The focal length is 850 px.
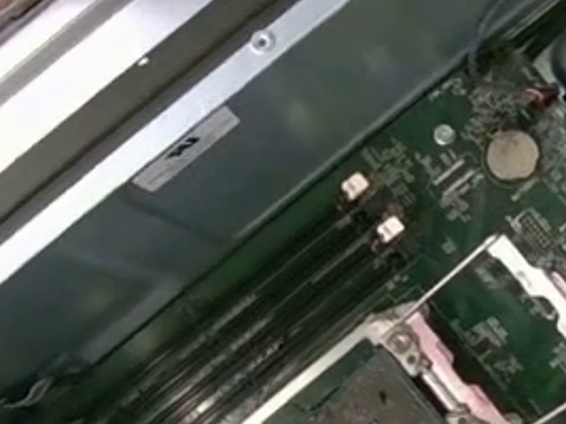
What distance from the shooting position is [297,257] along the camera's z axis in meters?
0.33

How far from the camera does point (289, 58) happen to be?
191 mm

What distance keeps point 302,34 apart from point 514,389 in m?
0.18

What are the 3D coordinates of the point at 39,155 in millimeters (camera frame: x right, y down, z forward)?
(-50, -11, 188)

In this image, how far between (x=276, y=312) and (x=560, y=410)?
11.4 cm

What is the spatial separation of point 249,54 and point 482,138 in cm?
16.0

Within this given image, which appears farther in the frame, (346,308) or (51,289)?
(346,308)

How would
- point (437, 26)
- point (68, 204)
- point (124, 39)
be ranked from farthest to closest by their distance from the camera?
point (124, 39) > point (437, 26) > point (68, 204)

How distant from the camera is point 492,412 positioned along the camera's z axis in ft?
0.96

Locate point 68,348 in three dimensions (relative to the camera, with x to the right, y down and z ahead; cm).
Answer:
(-7.6, 5.0, 31.8)

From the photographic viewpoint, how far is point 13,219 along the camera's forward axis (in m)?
0.19

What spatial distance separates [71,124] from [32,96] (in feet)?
0.68

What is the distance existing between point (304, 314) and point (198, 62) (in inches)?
6.11

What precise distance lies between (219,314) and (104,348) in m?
0.05

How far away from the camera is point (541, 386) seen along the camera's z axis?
0.997 feet

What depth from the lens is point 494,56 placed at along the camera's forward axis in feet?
1.06

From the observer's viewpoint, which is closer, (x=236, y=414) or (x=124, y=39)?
(x=236, y=414)

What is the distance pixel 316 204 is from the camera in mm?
329

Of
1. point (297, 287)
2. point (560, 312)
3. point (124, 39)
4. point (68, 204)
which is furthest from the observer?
point (124, 39)

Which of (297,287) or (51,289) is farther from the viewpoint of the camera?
(297,287)

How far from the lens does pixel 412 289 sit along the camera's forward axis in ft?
1.04

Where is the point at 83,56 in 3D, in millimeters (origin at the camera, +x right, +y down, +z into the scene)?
(-83, -66, 383)

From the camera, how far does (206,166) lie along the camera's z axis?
24.5 cm
